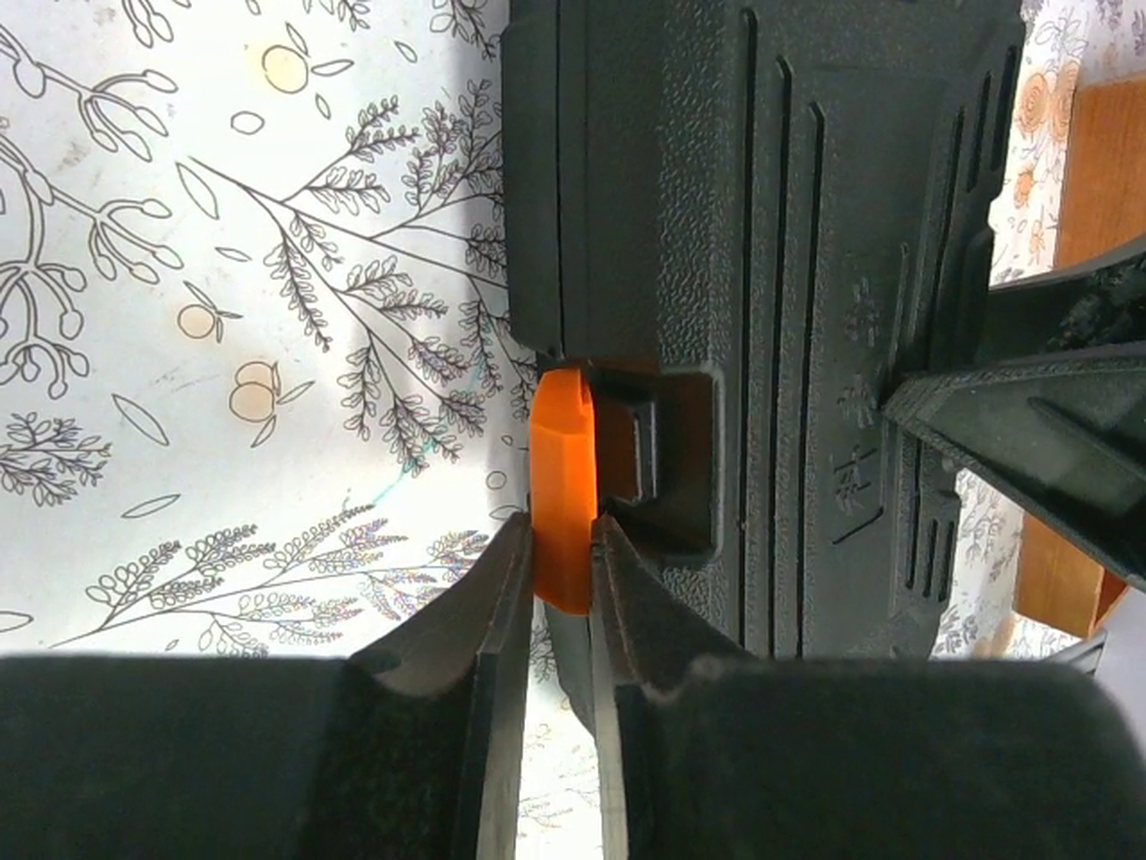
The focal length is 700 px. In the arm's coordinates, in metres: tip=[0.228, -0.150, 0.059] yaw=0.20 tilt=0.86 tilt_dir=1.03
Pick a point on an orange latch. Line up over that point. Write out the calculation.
Orange latch: pixel (563, 448)
Where the gripper would land: (449, 467)
Error right in the image ≈ -0.010 m, ignoring height (the point only appears right of the landing spot because of the viewpoint)
Error up in the image ≈ 0.022 m
Image right, in the arm's axes = (cos(yaw), sin(yaw)) = (cos(0.20), sin(0.20)) = (0.980, 0.199)
Image up, in the arm's axes = (-sin(yaw), cos(yaw)) = (-0.199, 0.980)
Move = error right × image right + error up × image up = -0.010 × (0.980, 0.199) + 0.022 × (-0.199, 0.980) = (-0.014, 0.020) m
Target = tip + move = (0.228, -0.150) + (-0.014, 0.020) = (0.214, -0.130) m
Length of the move = √((-0.014)² + 0.020²) = 0.024 m
Already lined up (within 0.02 m)? 0.024 ≥ 0.02, so no
